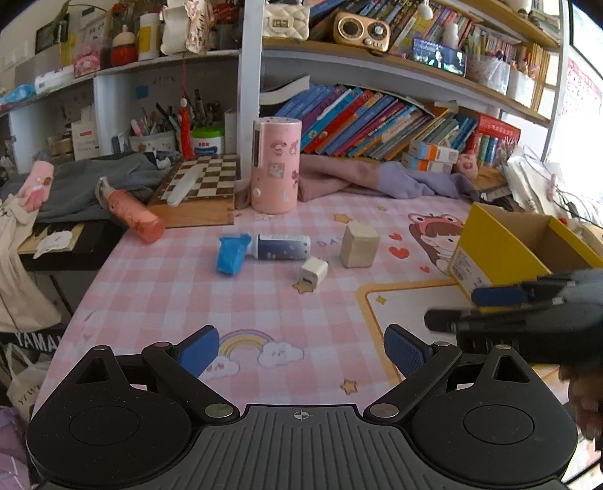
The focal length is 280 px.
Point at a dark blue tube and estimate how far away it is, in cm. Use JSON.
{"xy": [283, 247], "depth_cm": 36.8}
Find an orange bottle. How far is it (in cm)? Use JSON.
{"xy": [132, 215], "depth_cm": 36.9}
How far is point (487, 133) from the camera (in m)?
0.700
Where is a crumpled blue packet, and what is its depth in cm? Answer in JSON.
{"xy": [231, 253], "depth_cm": 34.1}
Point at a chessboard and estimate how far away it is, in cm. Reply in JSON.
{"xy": [199, 185], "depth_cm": 46.4}
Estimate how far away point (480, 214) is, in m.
0.319
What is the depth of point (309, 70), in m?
0.692
